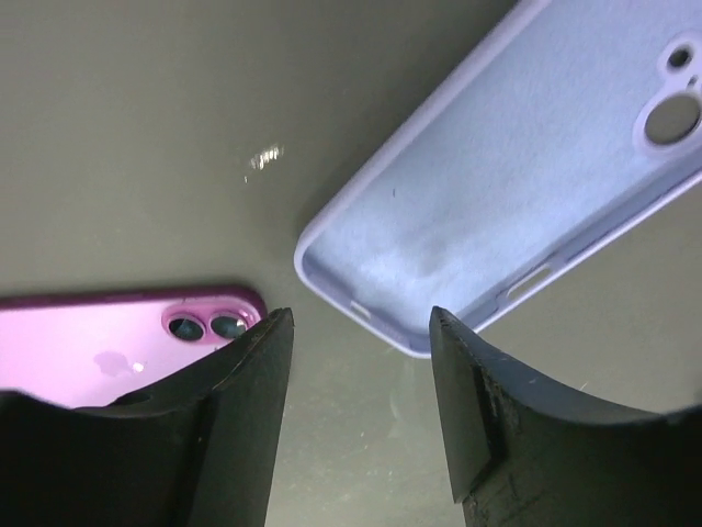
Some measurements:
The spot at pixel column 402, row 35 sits 11.9 cm from the camera.
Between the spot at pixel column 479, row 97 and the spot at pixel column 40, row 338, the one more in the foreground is the spot at pixel column 479, row 97.
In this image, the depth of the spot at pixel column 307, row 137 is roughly 13.7 cm.
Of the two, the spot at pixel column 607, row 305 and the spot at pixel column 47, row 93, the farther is the spot at pixel column 607, row 305.
